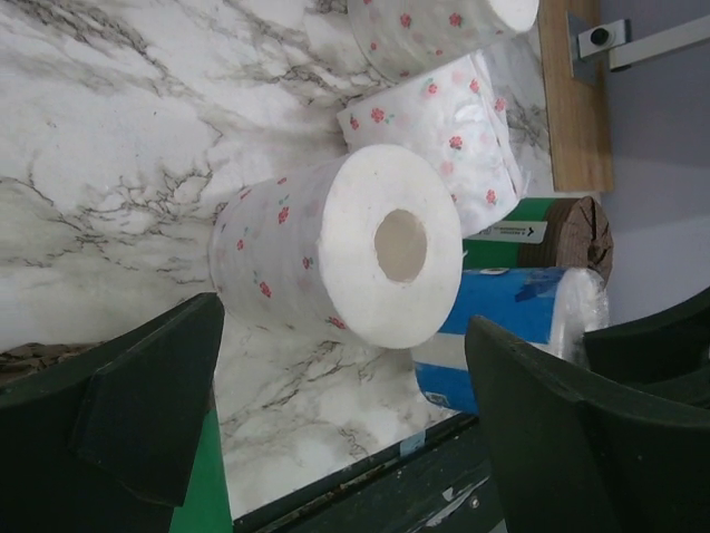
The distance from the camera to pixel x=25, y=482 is 2.5 inches.
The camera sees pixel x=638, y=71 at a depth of 29.1 inches.
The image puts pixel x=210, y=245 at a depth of 10.8 inches.
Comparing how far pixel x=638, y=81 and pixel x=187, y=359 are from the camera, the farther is pixel x=638, y=81.
